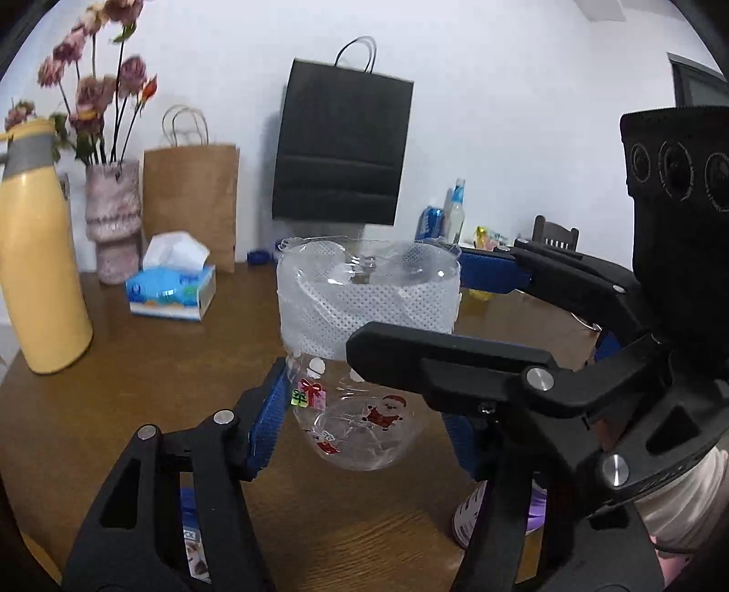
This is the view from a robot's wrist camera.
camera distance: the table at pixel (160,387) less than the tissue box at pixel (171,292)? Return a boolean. true
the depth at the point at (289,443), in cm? Close to 22.9 centimeters.
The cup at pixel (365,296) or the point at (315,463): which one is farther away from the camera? Probably the point at (315,463).
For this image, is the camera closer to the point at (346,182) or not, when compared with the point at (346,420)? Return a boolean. false
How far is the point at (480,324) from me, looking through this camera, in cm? I'd estimate 51.4 centimeters.
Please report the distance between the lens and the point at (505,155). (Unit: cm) Around 79.8 centimeters.
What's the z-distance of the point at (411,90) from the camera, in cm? Estimated at 46.3 centimeters.
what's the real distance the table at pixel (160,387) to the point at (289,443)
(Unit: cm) About 16.3 centimeters apart.
